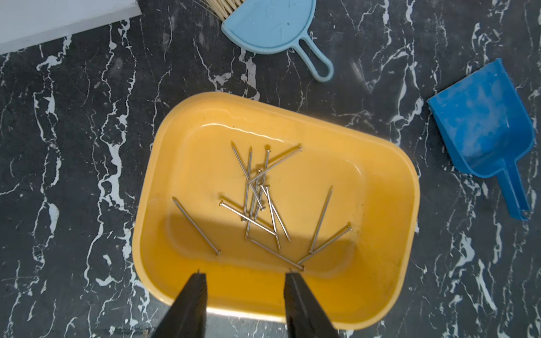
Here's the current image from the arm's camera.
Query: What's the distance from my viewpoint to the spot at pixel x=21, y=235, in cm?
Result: Somewhere near 20 centimetres.
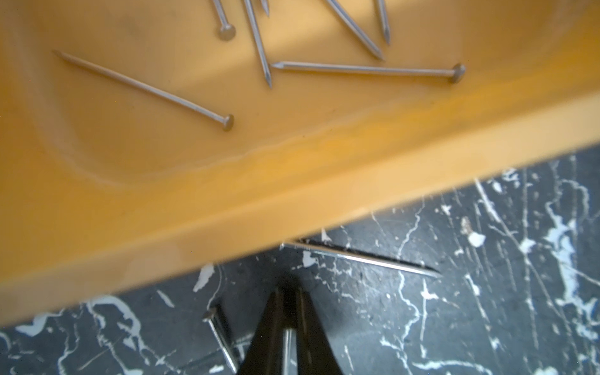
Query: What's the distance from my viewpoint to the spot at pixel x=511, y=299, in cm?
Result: Somewhere near 10 centimetres.
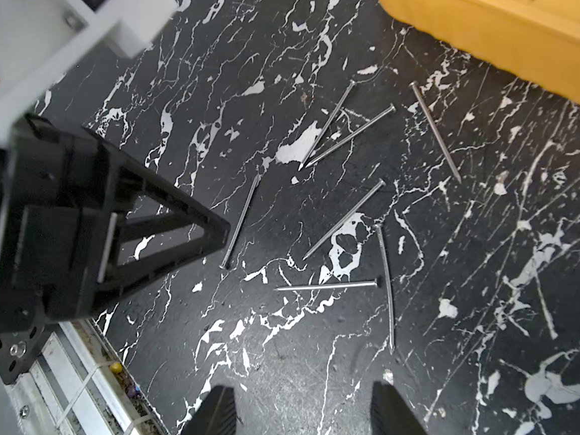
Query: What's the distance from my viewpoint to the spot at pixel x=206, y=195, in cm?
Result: Somewhere near 30 centimetres.
